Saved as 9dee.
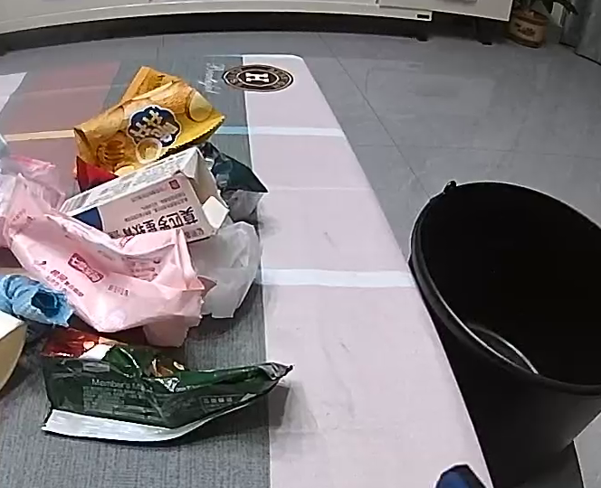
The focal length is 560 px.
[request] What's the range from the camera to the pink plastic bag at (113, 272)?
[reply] 11 inches.
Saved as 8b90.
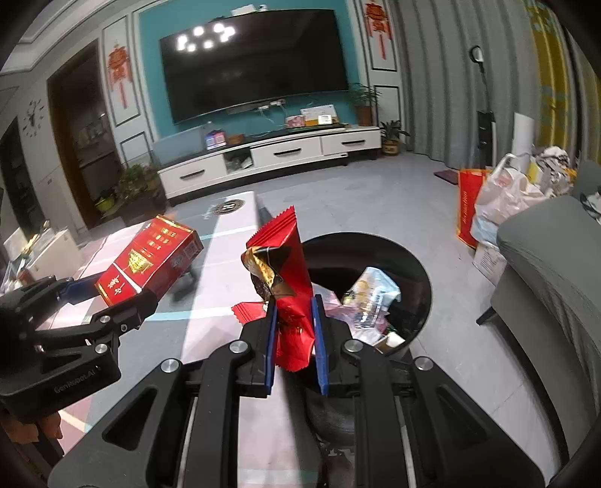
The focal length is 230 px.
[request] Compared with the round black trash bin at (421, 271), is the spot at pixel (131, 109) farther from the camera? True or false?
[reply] True.
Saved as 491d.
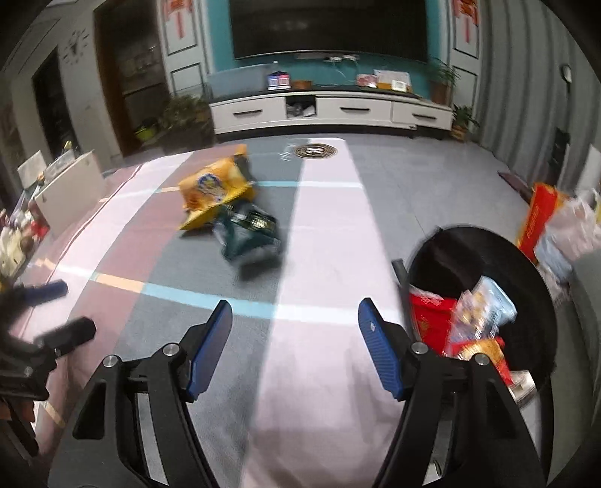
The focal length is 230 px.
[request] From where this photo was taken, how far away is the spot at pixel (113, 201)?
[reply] 15 inches.
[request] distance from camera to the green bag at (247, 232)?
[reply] 7 inches.
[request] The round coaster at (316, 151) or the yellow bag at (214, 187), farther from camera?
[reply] The round coaster.
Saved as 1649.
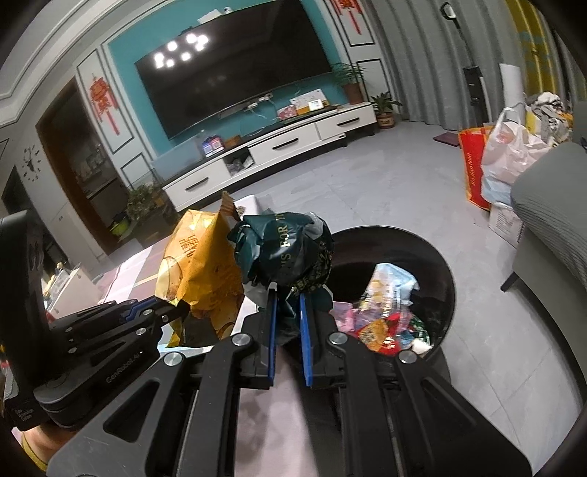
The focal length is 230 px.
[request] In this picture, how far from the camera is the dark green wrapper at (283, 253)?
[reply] 4 inches.
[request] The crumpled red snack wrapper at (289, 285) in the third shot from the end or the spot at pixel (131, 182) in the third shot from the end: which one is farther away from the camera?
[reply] The spot at pixel (131, 182) in the third shot from the end.
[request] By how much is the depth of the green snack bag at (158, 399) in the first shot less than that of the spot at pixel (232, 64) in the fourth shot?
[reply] 50 inches.
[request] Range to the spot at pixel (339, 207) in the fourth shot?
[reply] 47 inches.
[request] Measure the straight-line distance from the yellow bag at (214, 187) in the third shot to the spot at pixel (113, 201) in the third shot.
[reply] 13 inches.
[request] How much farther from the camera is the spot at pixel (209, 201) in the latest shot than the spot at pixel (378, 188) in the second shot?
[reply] 15 inches.
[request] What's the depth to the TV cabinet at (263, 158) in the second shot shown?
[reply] 73 inches.
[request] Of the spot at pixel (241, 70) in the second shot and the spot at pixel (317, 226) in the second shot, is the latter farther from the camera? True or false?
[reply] False.
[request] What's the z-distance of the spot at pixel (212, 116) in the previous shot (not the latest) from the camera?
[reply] 62 inches.
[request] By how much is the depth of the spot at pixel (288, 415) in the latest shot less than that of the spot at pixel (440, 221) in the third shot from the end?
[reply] 37 inches.
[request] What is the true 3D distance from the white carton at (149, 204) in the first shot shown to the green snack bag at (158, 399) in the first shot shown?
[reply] 4 inches.
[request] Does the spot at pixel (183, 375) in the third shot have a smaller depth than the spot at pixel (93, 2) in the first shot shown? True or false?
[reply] True.
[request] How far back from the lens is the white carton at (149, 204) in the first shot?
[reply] 12 inches.
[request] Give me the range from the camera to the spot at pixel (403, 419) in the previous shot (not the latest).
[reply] 2 inches.
